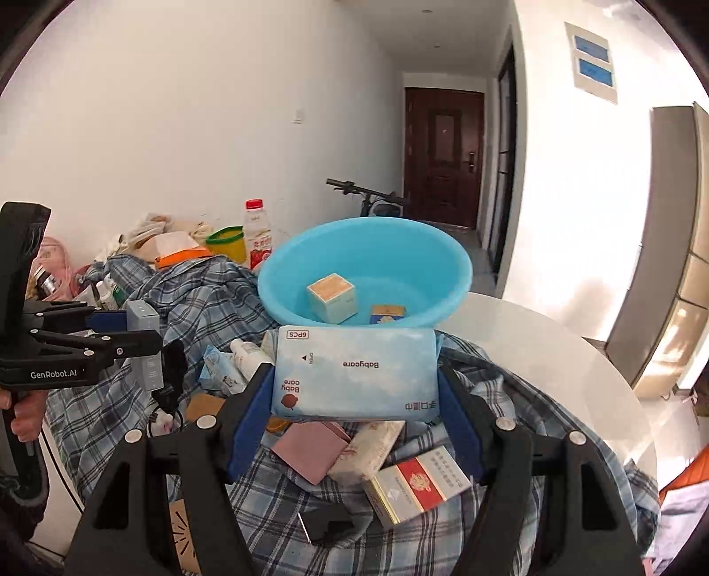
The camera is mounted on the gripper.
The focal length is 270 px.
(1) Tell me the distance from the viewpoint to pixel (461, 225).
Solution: 3997 mm.
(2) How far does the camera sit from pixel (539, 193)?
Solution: 1195 mm.
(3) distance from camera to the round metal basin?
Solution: No round metal basin in view, so I can't say.
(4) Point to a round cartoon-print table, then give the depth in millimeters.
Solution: I can't see the round cartoon-print table here.
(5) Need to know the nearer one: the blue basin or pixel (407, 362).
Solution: Pixel (407, 362).
